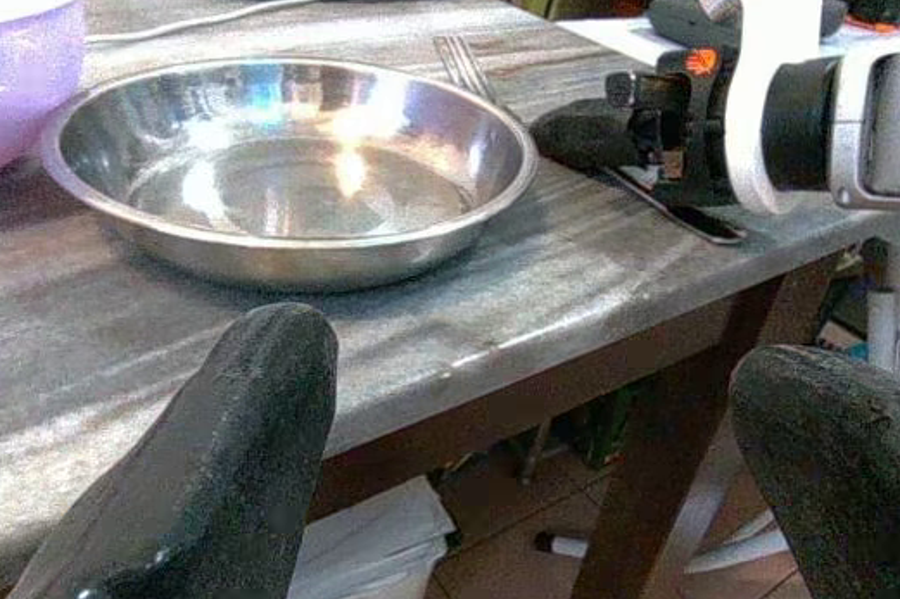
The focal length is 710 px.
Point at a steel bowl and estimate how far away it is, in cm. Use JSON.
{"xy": [322, 175], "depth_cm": 27.4}
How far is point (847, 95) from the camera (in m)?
0.213
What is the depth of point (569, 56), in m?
0.478
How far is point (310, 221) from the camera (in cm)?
25.6
